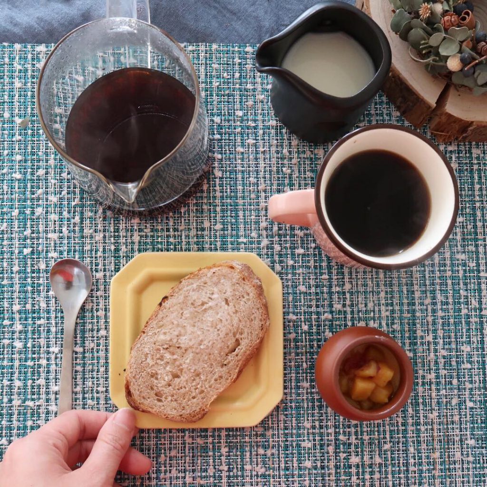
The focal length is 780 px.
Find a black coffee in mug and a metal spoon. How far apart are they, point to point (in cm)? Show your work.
Black coffee in mug: pixel (378, 202), depth ≈ 52.4 cm
Metal spoon: pixel (71, 302), depth ≈ 57.4 cm
Offset in the image plane ≈ 22.7 cm
Depth offset = 57.4 - 52.4 = 5.0 cm
Total distance = sqrt(offset in the image plane^2 + depth offset^2) = sqrt(22.7^2 + 5.0^2) = 23.2 cm
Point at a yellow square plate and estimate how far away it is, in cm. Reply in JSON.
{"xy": [141, 306], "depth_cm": 57.4}
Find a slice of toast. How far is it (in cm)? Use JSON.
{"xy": [197, 342], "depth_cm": 54.2}
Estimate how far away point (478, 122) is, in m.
0.55
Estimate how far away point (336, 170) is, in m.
0.51
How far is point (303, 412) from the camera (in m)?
0.57
